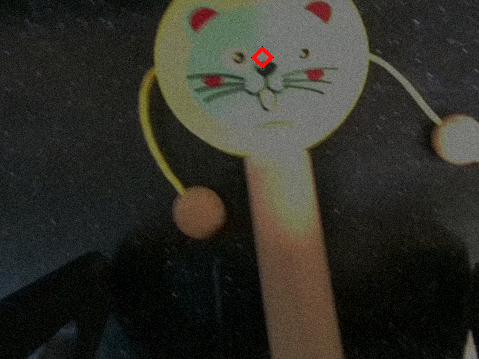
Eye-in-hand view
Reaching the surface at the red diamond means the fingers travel 0.6 centimetres to the left, 4.7 centimetres up and 1.3 centimetres forward.
